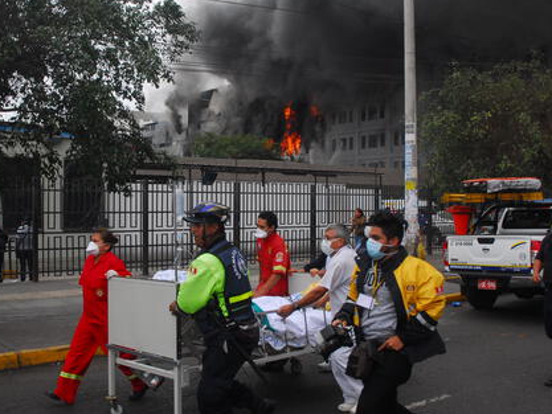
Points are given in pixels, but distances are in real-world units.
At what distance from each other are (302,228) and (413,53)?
16.9 ft

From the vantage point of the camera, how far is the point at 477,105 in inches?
669

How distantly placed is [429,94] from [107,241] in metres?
14.7

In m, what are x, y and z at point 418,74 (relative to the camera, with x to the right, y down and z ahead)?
(8.13, -7.55, 37.75)

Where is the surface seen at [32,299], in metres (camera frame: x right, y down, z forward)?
(-4.19, 1.59, 10.87)

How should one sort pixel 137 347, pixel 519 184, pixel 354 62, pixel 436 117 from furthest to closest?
pixel 354 62, pixel 436 117, pixel 519 184, pixel 137 347

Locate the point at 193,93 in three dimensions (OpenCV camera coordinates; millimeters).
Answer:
(-7755, -10722, 60963)

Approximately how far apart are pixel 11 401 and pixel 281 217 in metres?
10.7

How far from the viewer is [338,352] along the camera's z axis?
17.8 feet

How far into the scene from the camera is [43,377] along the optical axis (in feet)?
21.7

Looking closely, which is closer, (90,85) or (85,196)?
(90,85)

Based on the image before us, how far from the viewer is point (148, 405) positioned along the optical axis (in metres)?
5.56

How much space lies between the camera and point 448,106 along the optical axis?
59.0 ft

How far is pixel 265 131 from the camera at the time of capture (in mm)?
57535

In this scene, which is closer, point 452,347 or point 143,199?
point 452,347

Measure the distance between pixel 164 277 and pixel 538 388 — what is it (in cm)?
368

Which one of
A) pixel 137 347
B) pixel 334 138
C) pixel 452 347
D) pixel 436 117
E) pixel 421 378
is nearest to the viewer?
pixel 137 347

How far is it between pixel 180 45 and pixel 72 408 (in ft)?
16.9

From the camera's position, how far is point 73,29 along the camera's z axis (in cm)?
750

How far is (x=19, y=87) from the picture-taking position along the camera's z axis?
7.90 metres

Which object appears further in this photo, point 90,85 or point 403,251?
point 90,85

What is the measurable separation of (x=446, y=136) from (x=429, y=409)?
12.5m

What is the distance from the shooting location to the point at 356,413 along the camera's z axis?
3826 mm
